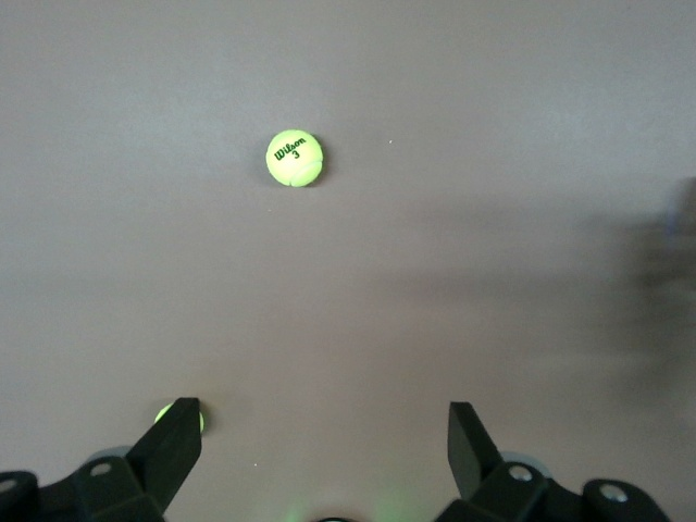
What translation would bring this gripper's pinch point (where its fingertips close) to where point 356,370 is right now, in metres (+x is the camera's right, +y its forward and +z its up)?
(0.017, 0.459, -0.092)

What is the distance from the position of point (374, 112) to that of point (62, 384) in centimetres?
61.4

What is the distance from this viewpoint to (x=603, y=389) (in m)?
0.622

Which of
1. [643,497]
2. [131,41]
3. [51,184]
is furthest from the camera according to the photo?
[51,184]

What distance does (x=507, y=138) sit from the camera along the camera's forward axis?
545 mm

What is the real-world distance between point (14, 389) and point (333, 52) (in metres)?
0.685

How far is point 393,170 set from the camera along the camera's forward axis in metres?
0.557

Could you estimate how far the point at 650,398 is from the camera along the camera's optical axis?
62.3cm

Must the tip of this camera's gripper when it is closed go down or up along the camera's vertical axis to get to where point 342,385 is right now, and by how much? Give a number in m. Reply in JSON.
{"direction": "down", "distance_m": 0.117}

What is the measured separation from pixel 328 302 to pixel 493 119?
329 millimetres

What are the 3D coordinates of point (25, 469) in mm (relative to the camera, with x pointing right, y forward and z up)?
(-525, 675, -328)

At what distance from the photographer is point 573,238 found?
572mm

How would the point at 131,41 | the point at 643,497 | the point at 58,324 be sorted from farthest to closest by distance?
the point at 58,324, the point at 131,41, the point at 643,497

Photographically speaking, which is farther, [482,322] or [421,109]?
[482,322]

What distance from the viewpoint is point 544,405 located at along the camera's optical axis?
63.0 centimetres

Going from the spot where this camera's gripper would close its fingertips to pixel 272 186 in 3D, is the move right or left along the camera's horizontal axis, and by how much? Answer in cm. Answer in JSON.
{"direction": "left", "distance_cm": 9.6}

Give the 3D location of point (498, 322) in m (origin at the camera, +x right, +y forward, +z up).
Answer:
(0.211, 0.602, -0.081)

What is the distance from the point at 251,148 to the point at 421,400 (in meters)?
0.436

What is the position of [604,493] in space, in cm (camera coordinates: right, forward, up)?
(6.0, 9.9, -5.4)

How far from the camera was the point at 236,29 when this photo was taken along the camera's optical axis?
52.2cm

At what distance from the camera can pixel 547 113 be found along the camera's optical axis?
53.7cm

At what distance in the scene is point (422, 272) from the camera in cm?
58.8

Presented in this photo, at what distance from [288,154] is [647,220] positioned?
0.484 meters

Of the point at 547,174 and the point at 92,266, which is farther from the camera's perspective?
the point at 92,266

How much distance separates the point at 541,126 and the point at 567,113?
0.036 metres

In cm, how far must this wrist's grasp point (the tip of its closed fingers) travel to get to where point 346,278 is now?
43.0
